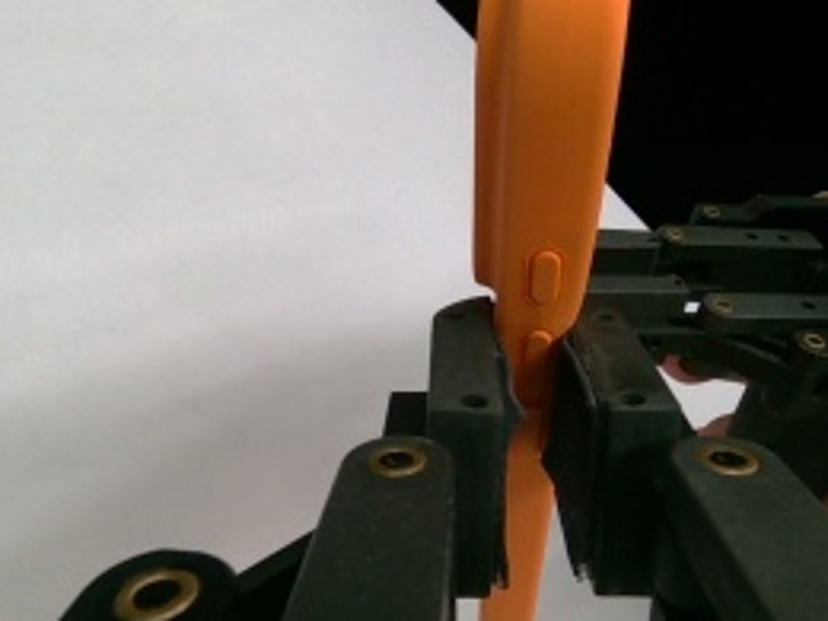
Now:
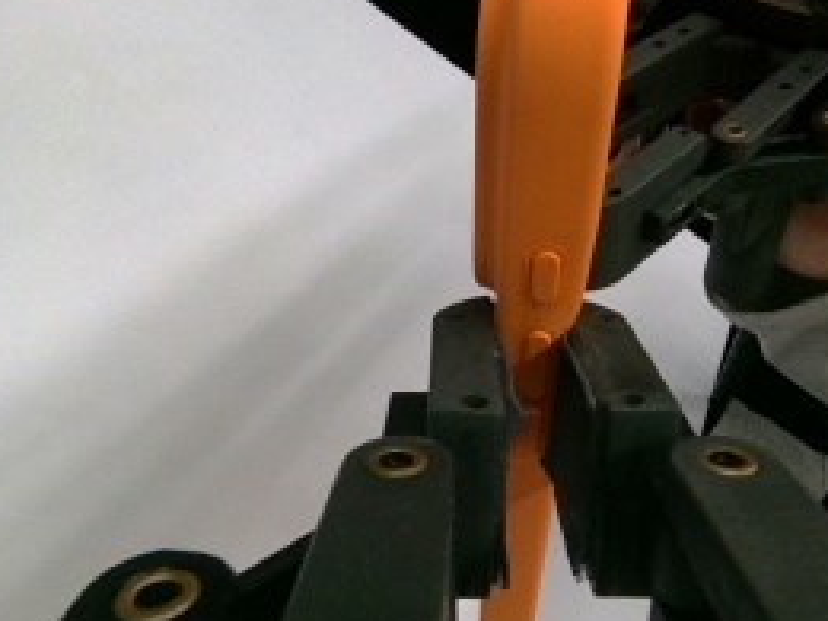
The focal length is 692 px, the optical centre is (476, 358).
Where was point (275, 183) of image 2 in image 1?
[436, 257]
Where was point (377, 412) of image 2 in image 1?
hidden
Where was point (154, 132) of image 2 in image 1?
[342, 187]
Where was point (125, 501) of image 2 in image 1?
[244, 521]
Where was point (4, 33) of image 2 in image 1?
[240, 78]
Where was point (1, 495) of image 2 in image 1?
[138, 483]
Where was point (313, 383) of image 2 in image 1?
hidden
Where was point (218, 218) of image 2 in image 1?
[380, 276]
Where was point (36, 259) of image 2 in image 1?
[220, 274]
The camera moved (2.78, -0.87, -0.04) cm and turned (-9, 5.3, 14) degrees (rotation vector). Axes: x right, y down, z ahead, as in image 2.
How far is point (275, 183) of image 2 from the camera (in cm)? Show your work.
Same point in image 1: (436, 257)
Lens distortion: small
With the camera's turn undone = (436, 257) rotated by (9, -5.3, -14) degrees = (331, 163)
Parallax in x = 331 - 275 = 56 px
Pixels from centre = 331 - 476 = -145 px
Depth = (focal length * move right - pixels from centre * move ahead) / parallax = (692 * 2.78 - (-145) * (-0.04)) / 56 = (1923.76 - 5.8) / 56 = 1917.96 / 56 = 34.2 cm
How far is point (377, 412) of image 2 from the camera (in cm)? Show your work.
Same point in image 1: hidden, so can't triangulate
Estimated depth ~ 28.1 cm
